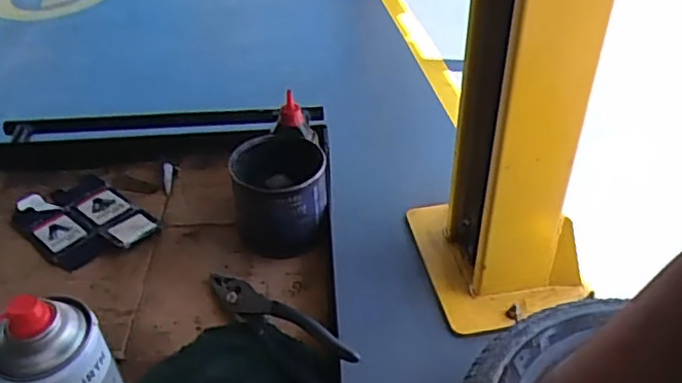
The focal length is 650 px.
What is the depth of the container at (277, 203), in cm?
71.5
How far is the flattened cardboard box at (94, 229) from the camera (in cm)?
76.1
